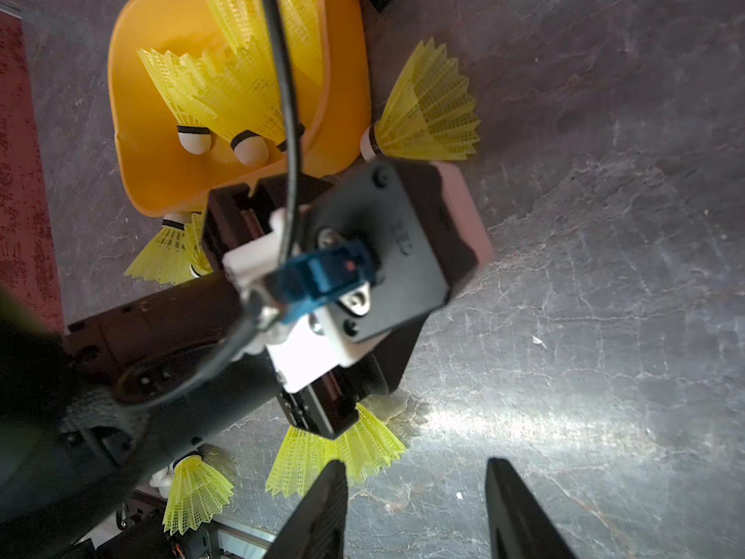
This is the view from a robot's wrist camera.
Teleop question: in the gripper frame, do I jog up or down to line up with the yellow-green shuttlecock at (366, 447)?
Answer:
Down
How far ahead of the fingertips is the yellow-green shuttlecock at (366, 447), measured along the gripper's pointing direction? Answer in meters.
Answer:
Roughly 0.102 meters
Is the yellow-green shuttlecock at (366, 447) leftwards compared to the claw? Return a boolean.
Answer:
True
